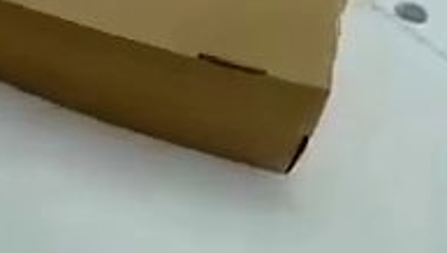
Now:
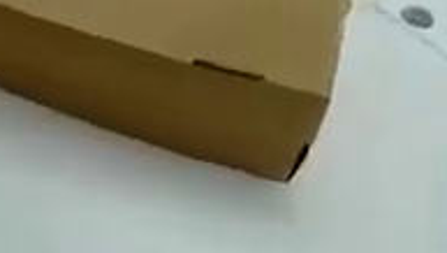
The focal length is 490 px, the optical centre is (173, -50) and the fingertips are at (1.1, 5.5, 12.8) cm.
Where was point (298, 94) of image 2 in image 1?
[298, 87]
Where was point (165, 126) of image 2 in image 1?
[169, 121]
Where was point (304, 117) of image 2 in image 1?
[304, 110]
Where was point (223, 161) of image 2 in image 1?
[225, 154]
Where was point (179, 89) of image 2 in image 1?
[183, 84]
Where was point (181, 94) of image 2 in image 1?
[185, 88]
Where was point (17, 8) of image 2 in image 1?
[24, 4]
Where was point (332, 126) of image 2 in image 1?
[330, 119]
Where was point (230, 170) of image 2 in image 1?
[232, 163]
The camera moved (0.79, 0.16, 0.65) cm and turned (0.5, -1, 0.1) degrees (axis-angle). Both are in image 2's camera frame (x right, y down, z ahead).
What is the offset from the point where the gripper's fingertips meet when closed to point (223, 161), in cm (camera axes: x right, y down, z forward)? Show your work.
Same point in image 1: (225, 154)
Lens distortion: large, but it has little effect on this depth
Without the rotation = (225, 154) rotated by (-0.5, 1, -0.1) degrees = (234, 159)
Parallax in x = 234 - 223 = 11 px
Pixels from centre = 234 - 173 = 61 px
Depth = (focal length · move right - pixels from centre · move ahead) / parallax = (490 · 0.79 - 61 · 0.65) / 11 = (387.1 - 39.65) / 11 = 347.45 / 11 = 31.6 cm
Right of the camera ≈ 3.4 cm
Down from the camera ≈ 14.6 cm
From the fingertips = (right, down, depth) - fingertips = (3.4, 14.6, 31.6) - (1.1, 5.5, 12.8) = (2.3, 9.1, 18.8) cm
Between the fingers? no
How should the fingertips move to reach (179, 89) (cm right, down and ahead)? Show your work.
Same point in image 1: (183, 84)
Lens distortion: small
Without the rotation = (183, 84) rotated by (-0.5, 1, -0.1) degrees = (192, 89)
Parallax in x = 192 - 179 = 13 px
Pixels from centre = 192 - 173 = 19 px
Depth = (focal length · move right - pixels from centre · move ahead) / parallax = (490 · 0.79 - 19 · 0.65) / 13 = (387.1 - 12.35) / 13 = 374.75 / 13 = 28.8 cm
Right of the camera ≈ 0.3 cm
Down from the camera ≈ 8.4 cm
From the fingertips = (right, down, depth) - fingertips = (0.3, 8.4, 28.8) - (1.1, 5.5, 12.8) = (-0.8, 2.9, 16.0) cm
Between the fingers? no
